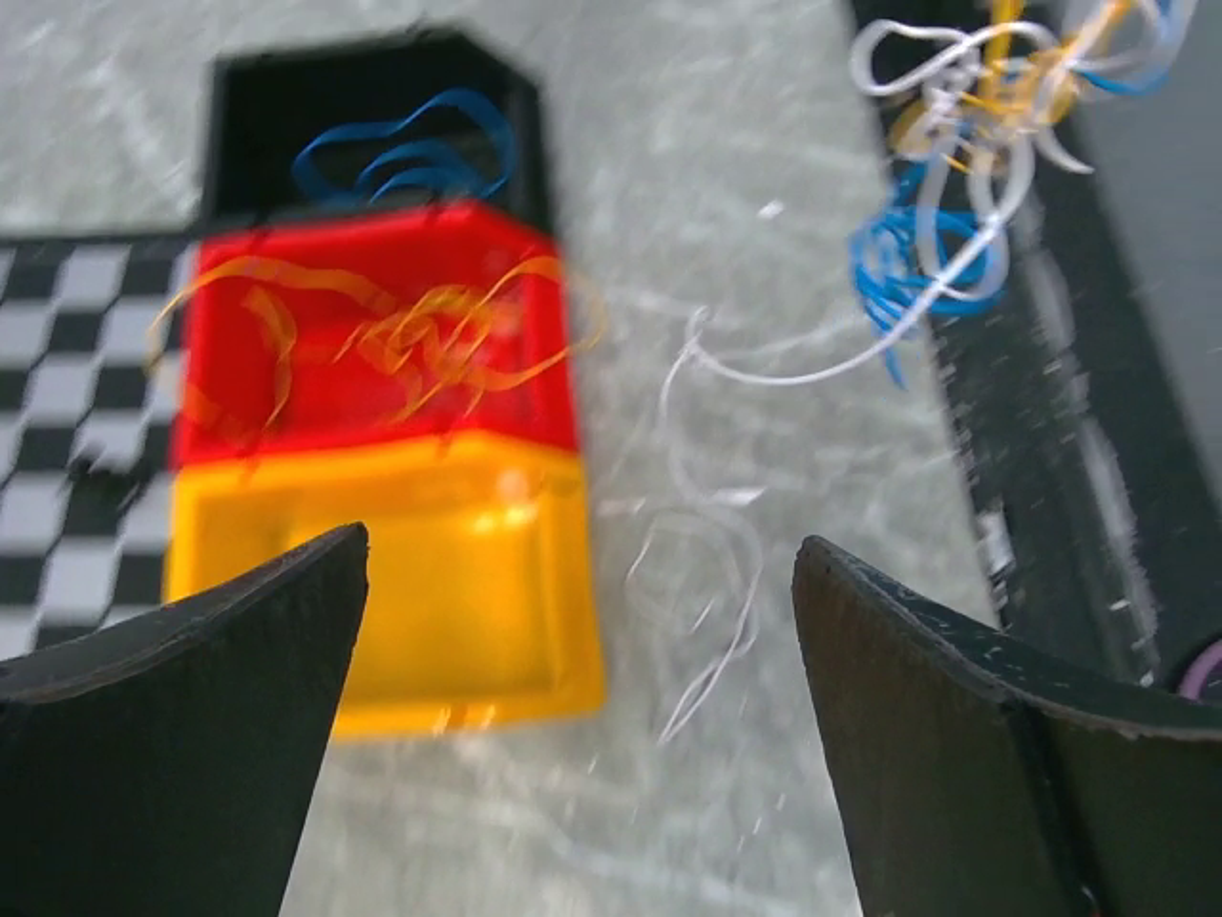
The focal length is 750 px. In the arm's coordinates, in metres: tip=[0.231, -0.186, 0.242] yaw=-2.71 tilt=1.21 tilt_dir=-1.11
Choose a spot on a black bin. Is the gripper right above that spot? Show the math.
Black bin: at (277, 96)
Going straight down, the gripper lands at: (640, 651)
Error right in the image ≈ -0.203 m
Error up in the image ≈ 0.301 m
Image right, in the arm's axes = (cos(yaw), sin(yaw)) = (cos(-2.71), sin(-2.71)) = (-0.908, -0.418)
Image up, in the arm's axes = (-sin(yaw), cos(yaw)) = (0.418, -0.908)
Move = error right · image right + error up · image up = -0.203 · (-0.908, -0.418) + 0.301 · (0.418, -0.908) = (0.310, -0.188) m
Goal = tip + move = (0.231, -0.186) + (0.310, -0.188) = (0.541, -0.374) m
Length of the move = √(0.310² + (-0.188)²) = 0.363 m
Lined up (within 0.02 m)? 0.363 ≥ 0.02, so no
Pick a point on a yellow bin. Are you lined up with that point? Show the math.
Yellow bin: at (482, 621)
Going straight down, the gripper lands at: (640, 651)
Error right in the image ≈ -0.080 m
Error up in the image ≈ 0.014 m
Image right, in the arm's axes = (cos(yaw), sin(yaw)) = (cos(-2.71), sin(-2.71)) = (-0.908, -0.418)
Image up, in the arm's axes = (-sin(yaw), cos(yaw)) = (0.418, -0.908)
Move = error right · image right + error up · image up = -0.080 · (-0.908, -0.418) + 0.014 · (0.418, -0.908) = (0.078, 0.021) m
Goal = tip + move = (0.231, -0.186) + (0.078, 0.021) = (0.309, -0.165) m
Length of the move = √(0.078² + 0.021²) = 0.081 m
Lined up (within 0.02 m)? 0.081 ≥ 0.02, so no
